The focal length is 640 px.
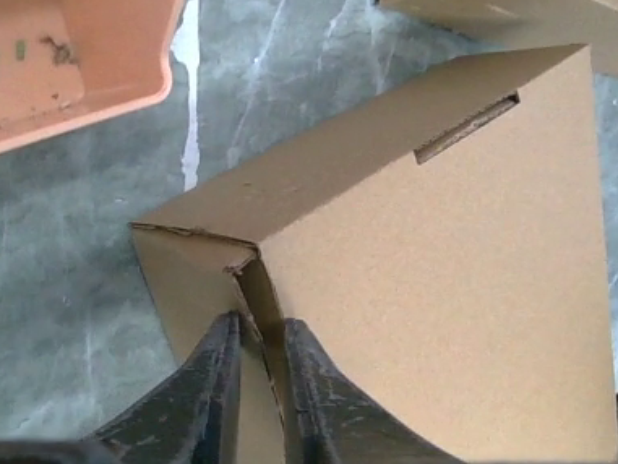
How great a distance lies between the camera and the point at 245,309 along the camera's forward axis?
0.500 feet

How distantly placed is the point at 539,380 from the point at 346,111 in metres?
0.126

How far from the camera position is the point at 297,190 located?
0.174m

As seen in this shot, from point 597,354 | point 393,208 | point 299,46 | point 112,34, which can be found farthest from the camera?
point 597,354

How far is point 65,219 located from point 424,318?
108 mm

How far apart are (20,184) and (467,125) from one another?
0.133 m

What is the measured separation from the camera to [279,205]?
16.9cm

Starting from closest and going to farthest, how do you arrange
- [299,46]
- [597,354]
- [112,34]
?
[112,34]
[299,46]
[597,354]

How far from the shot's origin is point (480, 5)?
0.827ft

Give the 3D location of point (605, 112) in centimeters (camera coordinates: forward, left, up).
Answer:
(42.1, -19.0, 7.6)

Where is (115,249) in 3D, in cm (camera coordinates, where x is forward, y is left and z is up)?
(18.4, 5.7, -0.5)

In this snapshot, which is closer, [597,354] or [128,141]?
[128,141]

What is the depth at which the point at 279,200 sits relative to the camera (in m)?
0.171

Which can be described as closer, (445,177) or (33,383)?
(33,383)

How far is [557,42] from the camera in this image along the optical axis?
31.8 cm

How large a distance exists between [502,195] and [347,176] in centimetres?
6.6

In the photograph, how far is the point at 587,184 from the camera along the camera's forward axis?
26.1 cm

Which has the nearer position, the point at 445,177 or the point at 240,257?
the point at 240,257

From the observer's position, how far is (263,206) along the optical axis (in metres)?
0.170

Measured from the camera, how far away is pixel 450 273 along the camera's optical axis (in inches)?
7.81

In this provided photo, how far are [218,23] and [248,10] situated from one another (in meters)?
0.014

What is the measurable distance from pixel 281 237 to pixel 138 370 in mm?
73

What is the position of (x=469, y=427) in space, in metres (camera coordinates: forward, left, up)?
(0.212, -0.053, -0.065)
